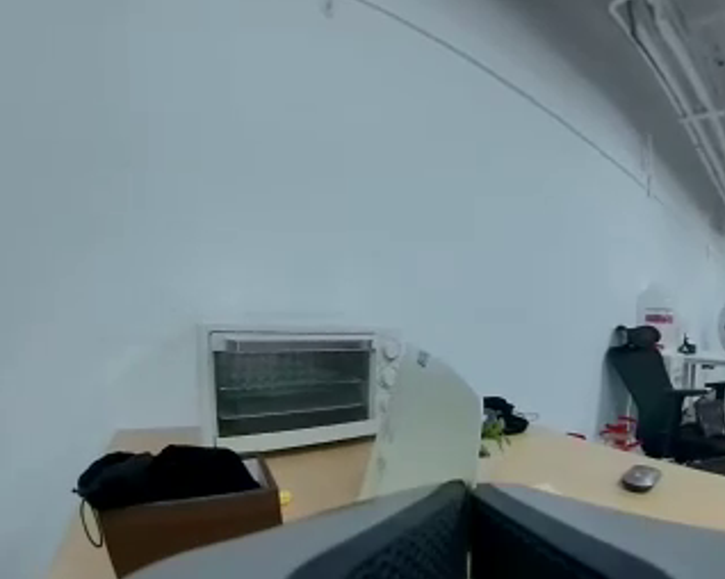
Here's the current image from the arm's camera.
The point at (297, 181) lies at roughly 0.963m from the camera.
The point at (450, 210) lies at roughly 1.190m from the camera.
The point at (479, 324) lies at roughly 1.233m from the camera.
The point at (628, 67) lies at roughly 2.027m from the camera.
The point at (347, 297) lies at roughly 1.018m from the camera.
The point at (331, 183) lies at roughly 1.005m from the camera.
